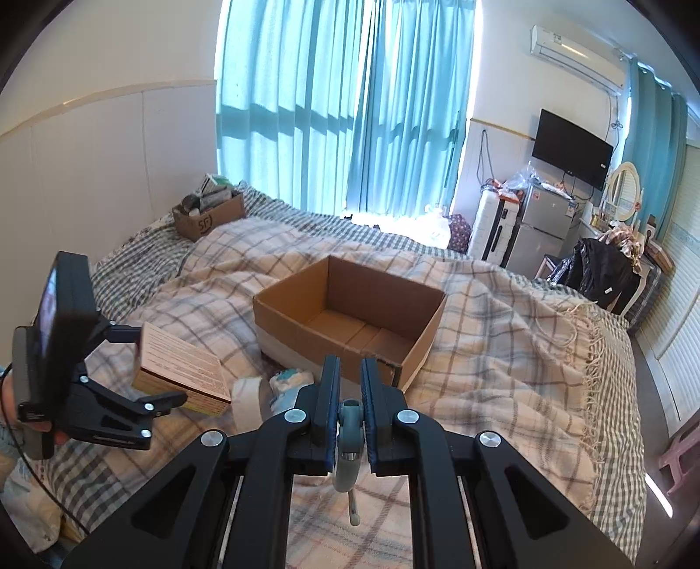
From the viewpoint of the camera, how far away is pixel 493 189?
1690 millimetres

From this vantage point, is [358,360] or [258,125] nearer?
[358,360]

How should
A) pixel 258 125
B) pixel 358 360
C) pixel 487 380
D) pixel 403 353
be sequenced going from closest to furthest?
pixel 358 360, pixel 487 380, pixel 403 353, pixel 258 125

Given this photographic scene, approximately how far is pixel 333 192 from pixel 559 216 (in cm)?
176.4

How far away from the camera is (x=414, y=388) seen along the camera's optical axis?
36.3 centimetres

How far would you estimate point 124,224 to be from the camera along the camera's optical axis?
2.011ft

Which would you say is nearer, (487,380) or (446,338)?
(487,380)

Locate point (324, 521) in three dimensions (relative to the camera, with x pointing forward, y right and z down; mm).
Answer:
(155, -20, 179)

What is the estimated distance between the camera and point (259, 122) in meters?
1.08

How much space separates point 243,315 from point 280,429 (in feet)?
1.26

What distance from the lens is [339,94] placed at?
1.55m

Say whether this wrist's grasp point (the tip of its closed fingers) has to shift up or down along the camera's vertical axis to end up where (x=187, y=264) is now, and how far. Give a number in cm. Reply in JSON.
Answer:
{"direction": "up", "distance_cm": 10.5}

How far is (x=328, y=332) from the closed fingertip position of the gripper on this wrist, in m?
0.34

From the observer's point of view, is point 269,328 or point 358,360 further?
point 269,328

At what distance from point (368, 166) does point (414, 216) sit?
637mm

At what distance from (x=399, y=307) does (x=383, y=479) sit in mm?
288

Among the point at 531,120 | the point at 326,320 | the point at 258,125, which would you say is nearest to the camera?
the point at 326,320

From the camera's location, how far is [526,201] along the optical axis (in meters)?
1.54

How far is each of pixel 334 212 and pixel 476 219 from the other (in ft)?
3.87

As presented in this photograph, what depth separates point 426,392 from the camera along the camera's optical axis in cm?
35.6

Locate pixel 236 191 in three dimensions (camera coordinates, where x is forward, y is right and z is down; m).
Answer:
(0.778, -0.372, -0.331)

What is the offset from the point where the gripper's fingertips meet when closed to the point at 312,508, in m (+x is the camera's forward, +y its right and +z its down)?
(0.039, -0.033, 0.141)

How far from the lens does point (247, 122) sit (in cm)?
101.3

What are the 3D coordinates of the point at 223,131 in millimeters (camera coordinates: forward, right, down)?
(915, -548, -697)

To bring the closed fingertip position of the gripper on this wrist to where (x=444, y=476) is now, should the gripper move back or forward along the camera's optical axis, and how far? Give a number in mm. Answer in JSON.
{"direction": "back", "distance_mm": 82}

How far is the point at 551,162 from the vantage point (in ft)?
4.89

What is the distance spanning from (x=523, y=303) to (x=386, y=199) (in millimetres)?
2200
